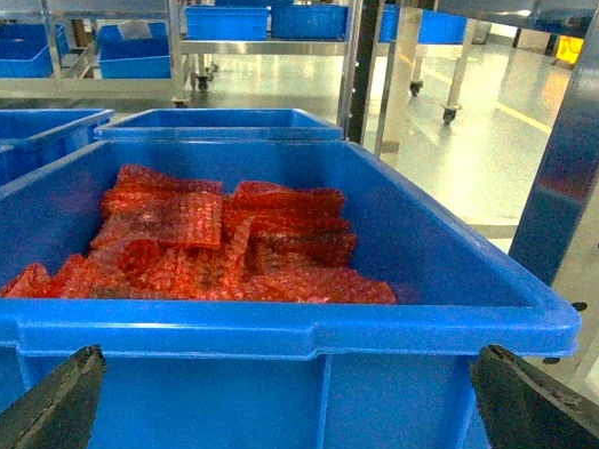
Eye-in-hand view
**fingers to the large blue bin at pixel (242, 410) how far
Measure in millimeters.**
124mm

